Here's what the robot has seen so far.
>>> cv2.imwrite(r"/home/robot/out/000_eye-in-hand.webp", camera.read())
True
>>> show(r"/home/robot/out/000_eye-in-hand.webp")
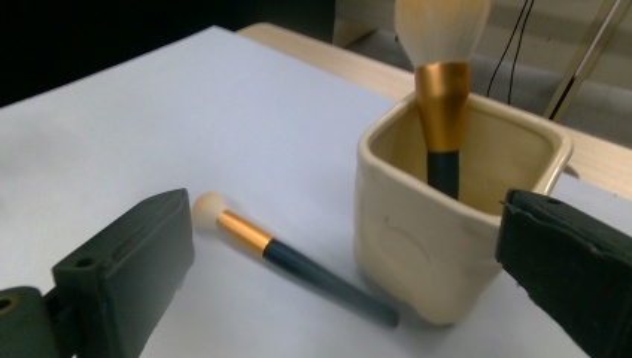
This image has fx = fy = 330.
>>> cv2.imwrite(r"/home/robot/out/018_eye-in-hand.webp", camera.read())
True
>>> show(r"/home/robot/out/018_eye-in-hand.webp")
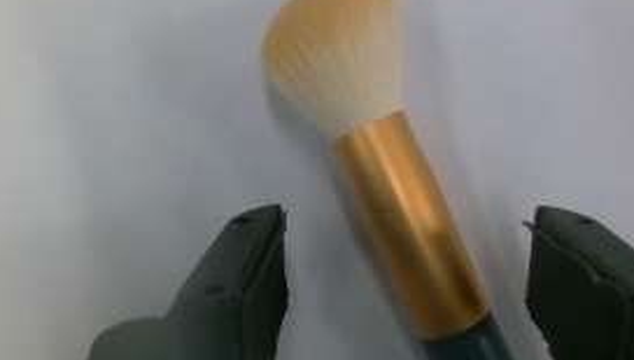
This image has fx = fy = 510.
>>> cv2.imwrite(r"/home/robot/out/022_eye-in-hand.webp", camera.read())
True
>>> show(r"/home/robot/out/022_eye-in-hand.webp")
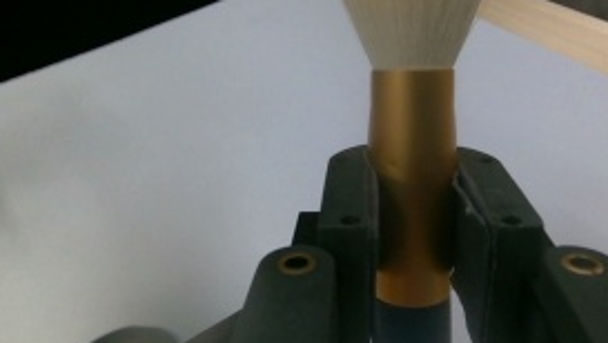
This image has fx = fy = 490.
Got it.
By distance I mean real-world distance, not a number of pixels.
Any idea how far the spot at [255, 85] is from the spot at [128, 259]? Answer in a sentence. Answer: The spot at [128, 259] lies at a distance from the spot at [255, 85] of about 16.4 cm.
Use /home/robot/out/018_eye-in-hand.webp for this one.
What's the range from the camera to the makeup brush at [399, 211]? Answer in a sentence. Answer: The image puts the makeup brush at [399, 211] at a depth of 10.1 cm.
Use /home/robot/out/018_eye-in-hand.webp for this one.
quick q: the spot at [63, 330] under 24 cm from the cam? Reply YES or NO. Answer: YES
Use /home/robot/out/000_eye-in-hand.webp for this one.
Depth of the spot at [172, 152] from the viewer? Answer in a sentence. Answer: The spot at [172, 152] sits 33.3 cm from the camera.
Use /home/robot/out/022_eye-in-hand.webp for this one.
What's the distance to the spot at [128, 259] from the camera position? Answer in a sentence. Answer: The spot at [128, 259] sits 27.9 cm from the camera.
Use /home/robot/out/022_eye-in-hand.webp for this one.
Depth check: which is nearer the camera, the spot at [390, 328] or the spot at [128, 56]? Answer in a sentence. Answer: Of the spot at [390, 328] and the spot at [128, 56], the lower depth value goes to the spot at [390, 328].
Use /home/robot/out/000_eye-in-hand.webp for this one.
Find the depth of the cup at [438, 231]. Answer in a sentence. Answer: The distance from the camera to the cup at [438, 231] comes out to 14.1 cm.
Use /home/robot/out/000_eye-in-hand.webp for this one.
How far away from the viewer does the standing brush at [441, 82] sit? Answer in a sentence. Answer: From where the picture was taken, the standing brush at [441, 82] is about 16.4 cm away.
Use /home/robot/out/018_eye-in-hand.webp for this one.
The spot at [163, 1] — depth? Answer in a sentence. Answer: From the lens, the spot at [163, 1] is about 12.2 cm away.
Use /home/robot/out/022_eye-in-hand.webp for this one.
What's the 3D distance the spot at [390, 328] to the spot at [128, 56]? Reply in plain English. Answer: Straight-line distance, the spot at [390, 328] to the spot at [128, 56]: 42.5 cm.
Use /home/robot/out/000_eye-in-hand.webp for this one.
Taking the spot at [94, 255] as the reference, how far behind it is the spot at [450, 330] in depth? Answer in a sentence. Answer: The depth offset of the spot at [450, 330] relative to the spot at [94, 255] is 14.0 cm.
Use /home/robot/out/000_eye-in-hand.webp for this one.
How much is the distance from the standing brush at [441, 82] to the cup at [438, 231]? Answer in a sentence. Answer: The standing brush at [441, 82] and the cup at [438, 231] sit about 7.6 cm from each other.
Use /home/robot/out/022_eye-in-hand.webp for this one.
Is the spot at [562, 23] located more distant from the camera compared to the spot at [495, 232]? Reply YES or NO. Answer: YES
